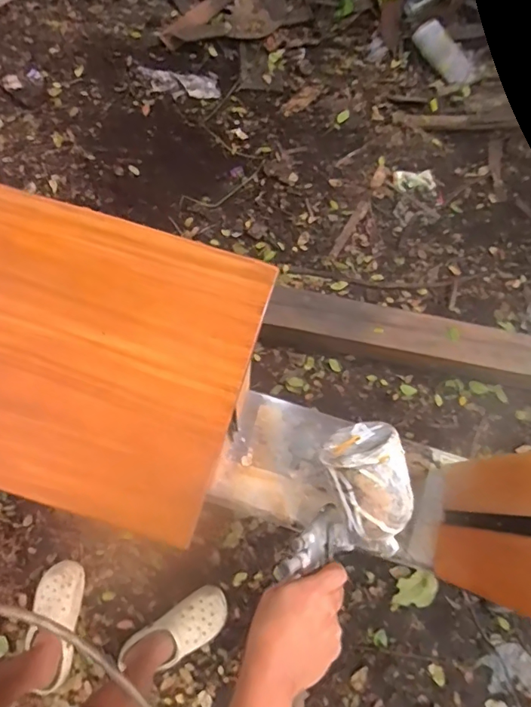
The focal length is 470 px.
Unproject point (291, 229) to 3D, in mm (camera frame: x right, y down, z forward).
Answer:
(78, -370, 1405)

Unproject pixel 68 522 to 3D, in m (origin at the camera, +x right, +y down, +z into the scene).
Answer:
(-0.492, 0.423, 1.177)

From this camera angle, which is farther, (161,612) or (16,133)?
(16,133)

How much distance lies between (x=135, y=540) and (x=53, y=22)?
1.588 meters

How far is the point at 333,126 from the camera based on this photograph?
4.848 ft

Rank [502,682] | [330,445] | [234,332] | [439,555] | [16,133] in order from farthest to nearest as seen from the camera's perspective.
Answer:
[16,133] → [502,682] → [439,555] → [234,332] → [330,445]

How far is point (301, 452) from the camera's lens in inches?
33.85

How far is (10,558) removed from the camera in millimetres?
1133

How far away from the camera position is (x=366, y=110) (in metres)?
1.496

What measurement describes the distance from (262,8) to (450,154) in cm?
76.6

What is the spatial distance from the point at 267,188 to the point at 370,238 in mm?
345

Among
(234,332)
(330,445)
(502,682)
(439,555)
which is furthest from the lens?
(502,682)

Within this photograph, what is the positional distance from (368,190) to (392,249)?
19.1 cm

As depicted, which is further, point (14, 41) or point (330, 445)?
point (14, 41)

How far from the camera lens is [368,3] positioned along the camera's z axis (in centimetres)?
155.8

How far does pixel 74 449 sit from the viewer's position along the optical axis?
49.6 centimetres

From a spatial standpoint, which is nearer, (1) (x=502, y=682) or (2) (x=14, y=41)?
(1) (x=502, y=682)

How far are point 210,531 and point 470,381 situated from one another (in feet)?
2.544

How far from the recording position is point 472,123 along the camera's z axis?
1456 mm

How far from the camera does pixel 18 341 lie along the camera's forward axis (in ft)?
1.735

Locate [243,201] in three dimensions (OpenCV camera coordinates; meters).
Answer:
(-0.067, -0.457, 1.417)

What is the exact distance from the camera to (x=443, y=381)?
4.183 feet

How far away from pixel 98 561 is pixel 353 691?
0.664 metres
